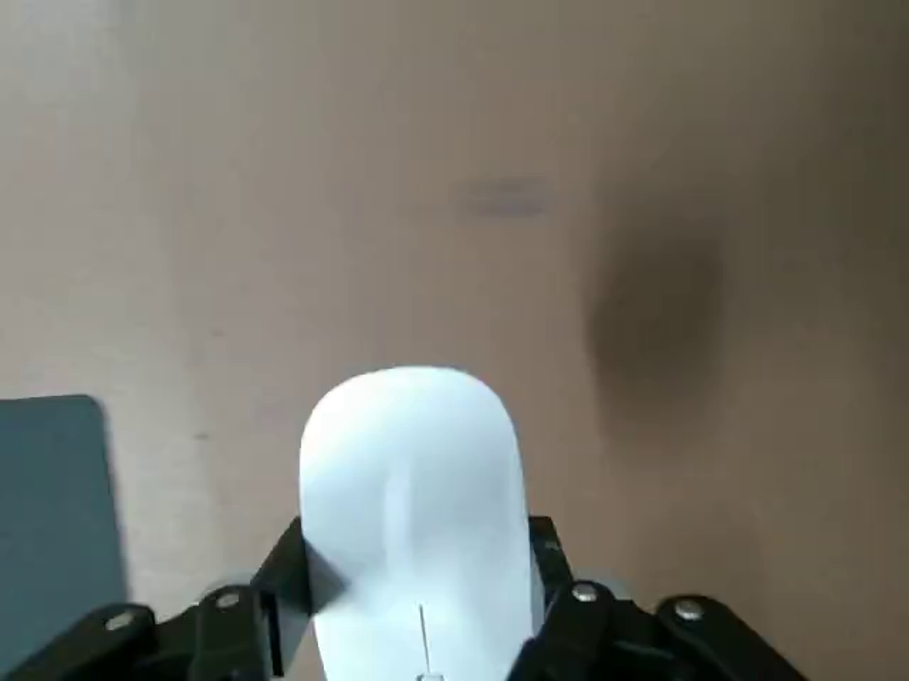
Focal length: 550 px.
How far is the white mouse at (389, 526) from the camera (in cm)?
13.8
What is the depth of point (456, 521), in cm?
13.5
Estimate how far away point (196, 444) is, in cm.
29.0
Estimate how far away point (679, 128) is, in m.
0.27
